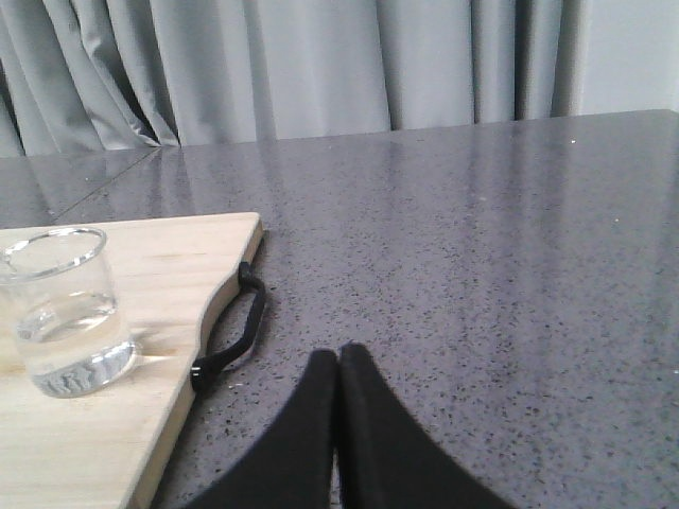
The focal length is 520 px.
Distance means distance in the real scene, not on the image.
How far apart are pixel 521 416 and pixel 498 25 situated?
1.784 feet

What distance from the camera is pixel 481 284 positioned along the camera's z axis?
311 mm

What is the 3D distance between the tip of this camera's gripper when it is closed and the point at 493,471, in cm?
10.2

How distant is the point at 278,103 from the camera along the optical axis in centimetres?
71.9

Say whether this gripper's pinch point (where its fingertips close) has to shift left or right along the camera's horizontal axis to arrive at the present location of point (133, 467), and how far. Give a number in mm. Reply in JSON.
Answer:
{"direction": "left", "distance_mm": 74}

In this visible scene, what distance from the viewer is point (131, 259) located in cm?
34.8

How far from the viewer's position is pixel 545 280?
309mm

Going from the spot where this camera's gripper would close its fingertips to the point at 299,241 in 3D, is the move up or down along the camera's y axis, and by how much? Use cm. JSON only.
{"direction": "up", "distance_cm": 3.4}

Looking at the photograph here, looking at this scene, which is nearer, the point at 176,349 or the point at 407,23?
the point at 176,349

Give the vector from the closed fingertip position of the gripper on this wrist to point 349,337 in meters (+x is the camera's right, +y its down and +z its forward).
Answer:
(0.002, 0.018, 0.155)

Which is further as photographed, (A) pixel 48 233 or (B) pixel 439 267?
(B) pixel 439 267

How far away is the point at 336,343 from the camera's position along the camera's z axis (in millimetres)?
269

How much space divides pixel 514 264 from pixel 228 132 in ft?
1.686

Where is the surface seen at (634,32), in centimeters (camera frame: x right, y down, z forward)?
(35.2, -25.6, 63.3)

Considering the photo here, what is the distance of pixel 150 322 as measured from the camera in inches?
10.62

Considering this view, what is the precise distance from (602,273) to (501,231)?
81 millimetres

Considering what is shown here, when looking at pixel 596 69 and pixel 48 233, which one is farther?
pixel 596 69

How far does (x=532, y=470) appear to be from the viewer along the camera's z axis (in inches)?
7.39

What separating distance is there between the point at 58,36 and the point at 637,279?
27.55 inches

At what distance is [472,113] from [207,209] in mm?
385

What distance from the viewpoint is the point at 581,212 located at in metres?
0.397

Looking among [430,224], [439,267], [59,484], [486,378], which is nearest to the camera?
[59,484]

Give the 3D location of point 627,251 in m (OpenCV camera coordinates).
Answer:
(0.181, 0.005, 0.334)

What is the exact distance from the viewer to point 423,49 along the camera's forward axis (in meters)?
0.657

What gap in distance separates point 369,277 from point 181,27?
1.618ft

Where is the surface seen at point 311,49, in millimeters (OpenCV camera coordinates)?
(-41, -247, 662)

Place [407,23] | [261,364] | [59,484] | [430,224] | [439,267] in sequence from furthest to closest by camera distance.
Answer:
[407,23] → [430,224] → [439,267] → [261,364] → [59,484]
